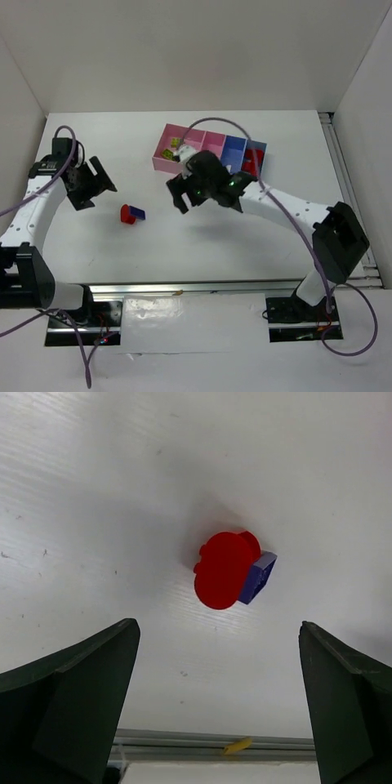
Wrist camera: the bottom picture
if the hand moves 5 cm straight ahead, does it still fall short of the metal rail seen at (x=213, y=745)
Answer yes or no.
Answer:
no
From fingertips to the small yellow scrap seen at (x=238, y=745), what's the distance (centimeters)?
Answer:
32.8
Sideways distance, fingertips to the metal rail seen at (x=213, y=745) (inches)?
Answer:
left 0.5
